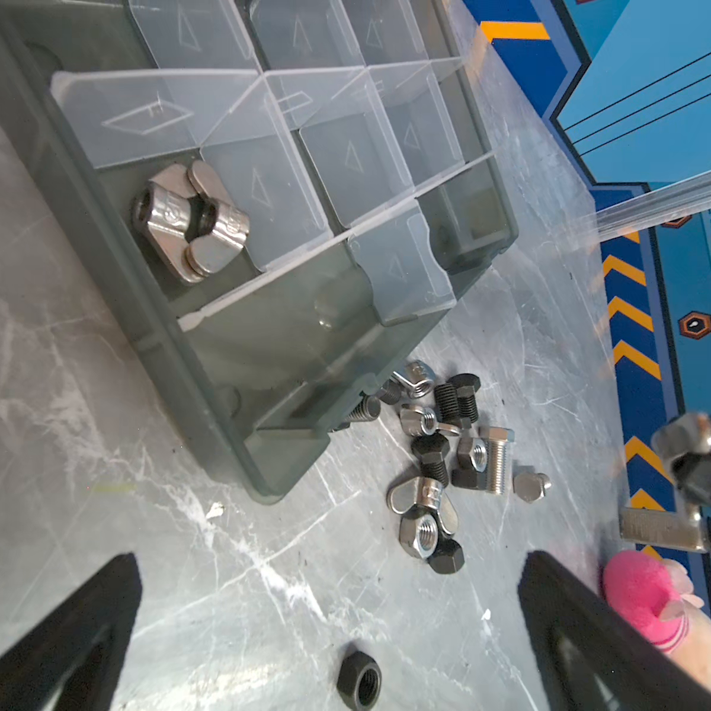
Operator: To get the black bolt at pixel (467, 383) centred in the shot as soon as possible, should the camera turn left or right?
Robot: right
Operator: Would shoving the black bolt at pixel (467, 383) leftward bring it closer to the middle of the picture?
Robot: yes
